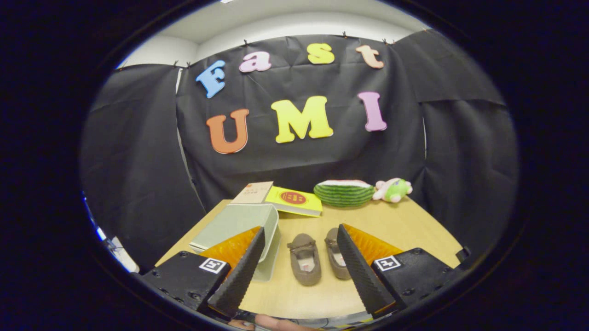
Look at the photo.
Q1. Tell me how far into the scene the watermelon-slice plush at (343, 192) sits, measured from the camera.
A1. 643 mm.

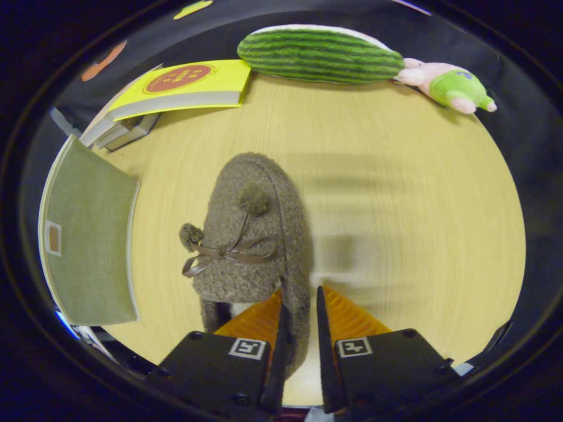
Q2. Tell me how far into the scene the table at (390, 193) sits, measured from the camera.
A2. 188 mm.

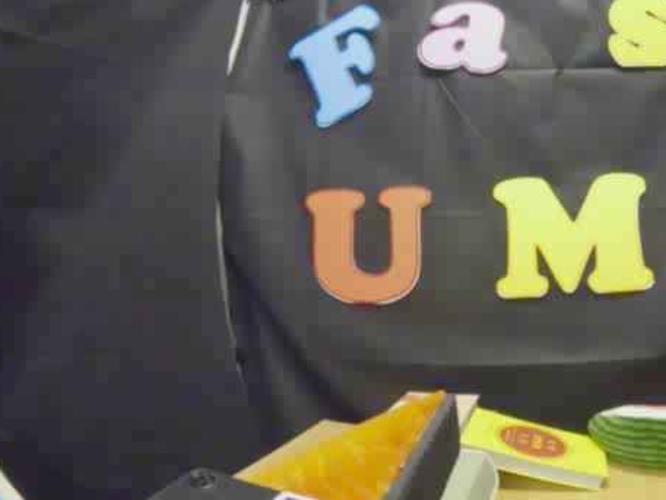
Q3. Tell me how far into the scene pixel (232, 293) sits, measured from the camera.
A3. 1350 mm.

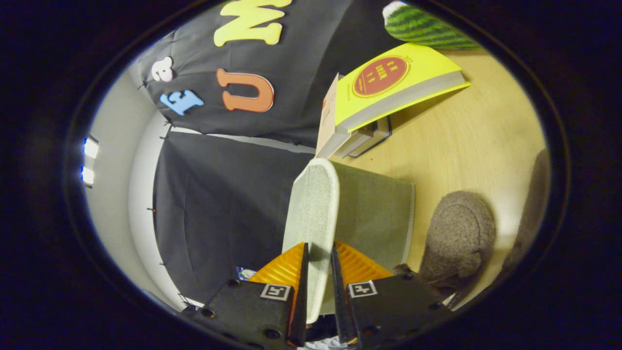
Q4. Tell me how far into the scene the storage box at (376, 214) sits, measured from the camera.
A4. 165 mm.

